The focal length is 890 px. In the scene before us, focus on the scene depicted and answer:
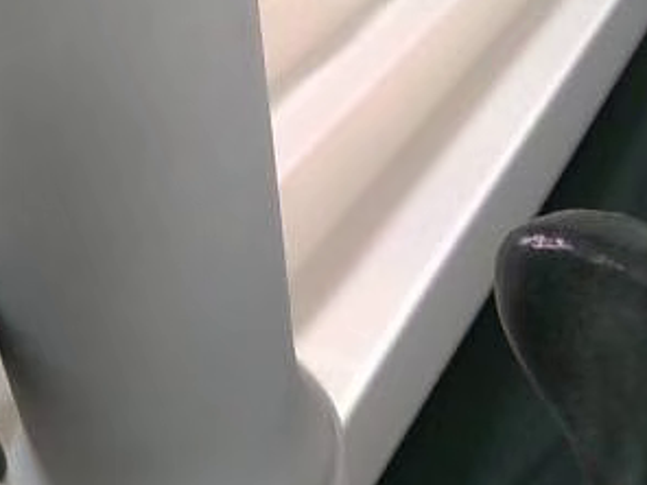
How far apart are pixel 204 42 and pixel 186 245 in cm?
1.9

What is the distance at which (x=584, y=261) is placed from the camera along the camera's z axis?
90 millimetres

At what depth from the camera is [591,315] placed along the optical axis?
0.286 ft

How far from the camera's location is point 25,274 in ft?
0.268

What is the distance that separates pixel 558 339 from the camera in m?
0.093

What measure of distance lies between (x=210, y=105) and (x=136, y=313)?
2.1 centimetres

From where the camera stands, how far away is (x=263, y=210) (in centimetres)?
8.9

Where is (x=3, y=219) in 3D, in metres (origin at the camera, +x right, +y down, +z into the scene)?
(-0.030, -0.002, 0.079)

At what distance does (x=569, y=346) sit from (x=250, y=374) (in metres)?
0.032

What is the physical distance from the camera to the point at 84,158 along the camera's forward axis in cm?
7.6

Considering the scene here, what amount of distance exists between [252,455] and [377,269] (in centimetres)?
15.4

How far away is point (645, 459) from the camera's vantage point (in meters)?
0.081

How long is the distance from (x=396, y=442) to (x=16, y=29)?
0.160m

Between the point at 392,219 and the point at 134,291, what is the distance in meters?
0.185

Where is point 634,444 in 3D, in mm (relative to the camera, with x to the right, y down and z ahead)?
(26, 17, 82)

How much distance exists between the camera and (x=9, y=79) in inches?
2.84

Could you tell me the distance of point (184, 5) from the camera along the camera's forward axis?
2.93 inches

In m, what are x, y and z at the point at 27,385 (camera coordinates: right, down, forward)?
(-0.031, 0.015, 0.090)
